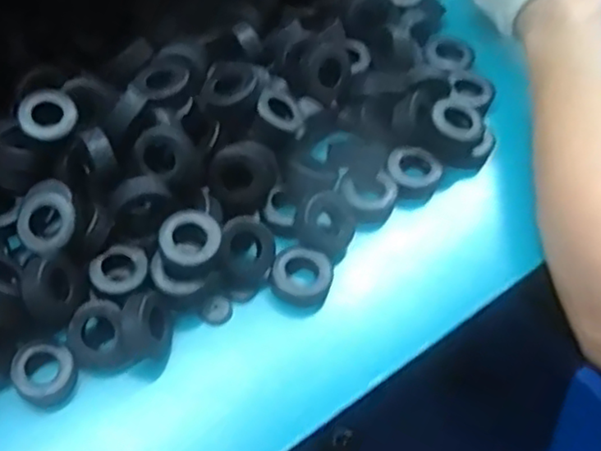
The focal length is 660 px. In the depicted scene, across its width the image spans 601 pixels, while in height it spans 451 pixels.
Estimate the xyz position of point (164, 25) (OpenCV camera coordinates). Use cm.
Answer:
(-10.3, -14.8, 47.8)

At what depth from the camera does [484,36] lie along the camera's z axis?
60.9 centimetres

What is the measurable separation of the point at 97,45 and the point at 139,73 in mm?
44

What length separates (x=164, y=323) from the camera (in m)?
0.378

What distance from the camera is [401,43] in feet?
1.664

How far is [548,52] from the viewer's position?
1.665 feet

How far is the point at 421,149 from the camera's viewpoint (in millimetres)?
494

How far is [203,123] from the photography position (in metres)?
0.434

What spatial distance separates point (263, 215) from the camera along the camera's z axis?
1.445 feet

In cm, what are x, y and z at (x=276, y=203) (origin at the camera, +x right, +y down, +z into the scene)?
(-2.1, -1.5, 45.4)

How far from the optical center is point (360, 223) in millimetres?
462

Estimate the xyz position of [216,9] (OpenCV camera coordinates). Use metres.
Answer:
(-0.068, -0.164, 0.501)

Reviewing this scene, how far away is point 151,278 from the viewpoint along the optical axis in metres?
0.384
